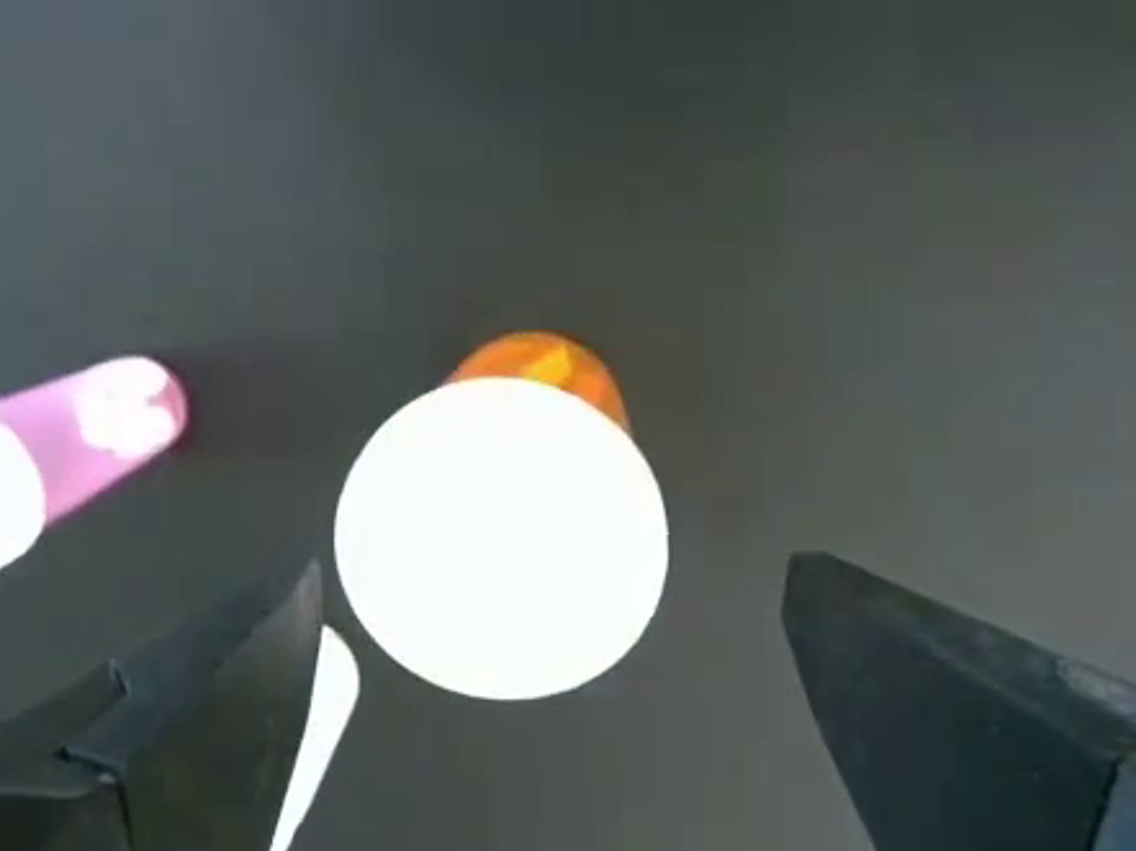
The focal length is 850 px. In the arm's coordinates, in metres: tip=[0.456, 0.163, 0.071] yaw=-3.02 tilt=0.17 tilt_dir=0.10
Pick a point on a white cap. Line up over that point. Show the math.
White cap: pixel (502, 536)
Spot straight below the gripper: (574, 607)
Gap right in the image ≈ -0.009 m
Gap up in the image ≈ 0.010 m
Image right, in the arm's axes = (cos(yaw), sin(yaw)) = (cos(-3.02), sin(-3.02)) = (-0.993, -0.121)
Image up, in the arm's axes = (-sin(yaw), cos(yaw)) = (0.121, -0.993)
Move = gap right · image right + gap up · image up = -0.009 · (-0.993, -0.121) + 0.010 · (0.121, -0.993) = (0.010, -0.009) m
Goal = tip + move = (0.456, 0.163) + (0.010, -0.009) = (0.466, 0.154) m
Length of the move = √(0.010² + (-0.009)²) = 0.013 m
Already lined up (within 0.02 m)? 0.013 < 0.02, so yes
